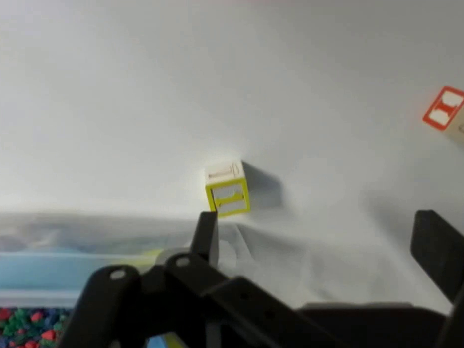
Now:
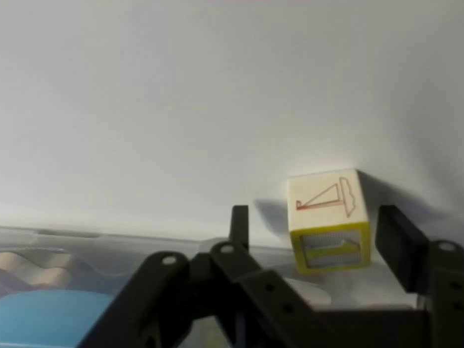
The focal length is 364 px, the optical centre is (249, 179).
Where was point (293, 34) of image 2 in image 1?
[205, 81]
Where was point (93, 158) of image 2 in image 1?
[92, 152]
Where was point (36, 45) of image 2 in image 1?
[73, 84]
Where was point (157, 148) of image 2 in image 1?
[132, 145]
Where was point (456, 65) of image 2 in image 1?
[282, 97]
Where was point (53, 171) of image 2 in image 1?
[64, 162]
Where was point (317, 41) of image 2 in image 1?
[217, 85]
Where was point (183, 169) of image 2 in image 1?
[147, 158]
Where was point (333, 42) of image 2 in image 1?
[224, 85]
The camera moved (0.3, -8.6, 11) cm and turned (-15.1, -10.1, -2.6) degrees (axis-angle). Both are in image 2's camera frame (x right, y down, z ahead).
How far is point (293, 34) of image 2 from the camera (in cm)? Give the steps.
Same point in image 1: (205, 81)
Lens distortion: small
Without the rotation = (205, 81) rotated by (15.1, 10.1, 2.6) degrees = (276, -33)
Parallax in y = -33 - 34 = -67 px
Pixels from centre = -33 - 179 = -212 px
Depth = (focal length · move down - pixels from centre · move ahead) / parallax = (364 · (-8.6) - (-212) · 11) / (-67) = (-3130.4 - (-2332)) / (-67) = -798.4 / (-67) = 11.9 cm
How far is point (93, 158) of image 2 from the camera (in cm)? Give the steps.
Same point in image 1: (92, 152)
Lens distortion: small
Without the rotation = (92, 152) rotated by (15.1, 10.1, 2.6) degrees = (161, 50)
Parallax in y = 50 - 158 = -108 px
Pixels from centre = 50 - 179 = -129 px
Depth = (focal length · move down - pixels from centre · move ahead) / parallax = (364 · (-8.6) - (-129) · 11) / (-108) = (-3130.4 - (-1419)) / (-108) = -1711.4 / (-108) = 15.8 cm
